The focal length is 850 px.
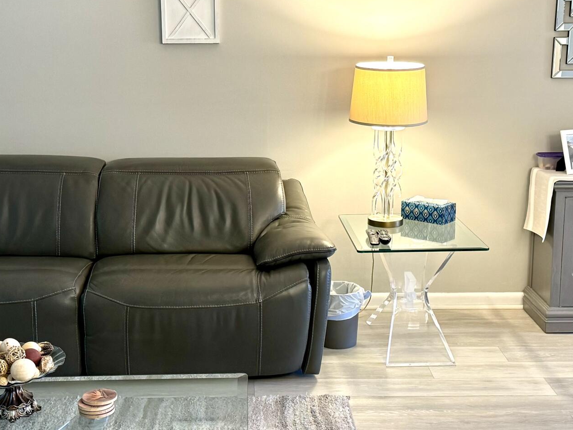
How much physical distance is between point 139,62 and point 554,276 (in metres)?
2.29

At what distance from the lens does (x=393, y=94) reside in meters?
3.87

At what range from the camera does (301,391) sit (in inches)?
139

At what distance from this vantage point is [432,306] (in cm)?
459

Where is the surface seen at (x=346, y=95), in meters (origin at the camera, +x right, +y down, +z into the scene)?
(0.30, -0.61, 4.33)

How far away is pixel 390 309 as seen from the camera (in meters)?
4.45

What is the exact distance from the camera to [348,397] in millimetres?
3466

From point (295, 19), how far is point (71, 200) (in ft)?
4.62

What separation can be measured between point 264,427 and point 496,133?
6.78 ft

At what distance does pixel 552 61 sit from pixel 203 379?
2608mm

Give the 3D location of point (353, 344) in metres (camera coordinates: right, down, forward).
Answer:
(0.31, 0.60, 4.00)

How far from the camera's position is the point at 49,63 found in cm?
418

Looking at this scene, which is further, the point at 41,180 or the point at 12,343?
the point at 41,180

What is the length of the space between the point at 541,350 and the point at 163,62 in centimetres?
227

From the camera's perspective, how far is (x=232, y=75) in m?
4.26

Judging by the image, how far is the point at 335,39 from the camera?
4260mm

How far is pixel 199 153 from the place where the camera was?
434 centimetres

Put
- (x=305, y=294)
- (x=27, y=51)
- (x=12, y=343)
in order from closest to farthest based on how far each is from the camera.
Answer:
(x=12, y=343)
(x=305, y=294)
(x=27, y=51)

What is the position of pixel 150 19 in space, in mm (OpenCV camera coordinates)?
(-669, -962, 4172)

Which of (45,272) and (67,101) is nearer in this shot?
(45,272)

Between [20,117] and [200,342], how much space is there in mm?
1616

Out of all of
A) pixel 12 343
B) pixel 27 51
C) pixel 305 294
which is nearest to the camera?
pixel 12 343
